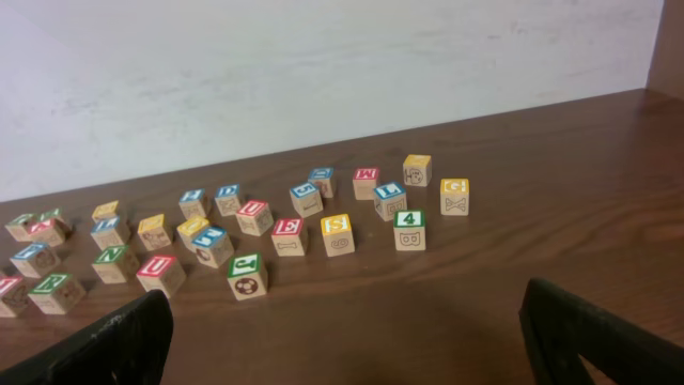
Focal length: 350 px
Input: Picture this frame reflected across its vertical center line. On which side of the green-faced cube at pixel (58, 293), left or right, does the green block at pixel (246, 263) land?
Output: left
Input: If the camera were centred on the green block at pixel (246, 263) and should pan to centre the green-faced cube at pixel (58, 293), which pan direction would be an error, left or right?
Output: right
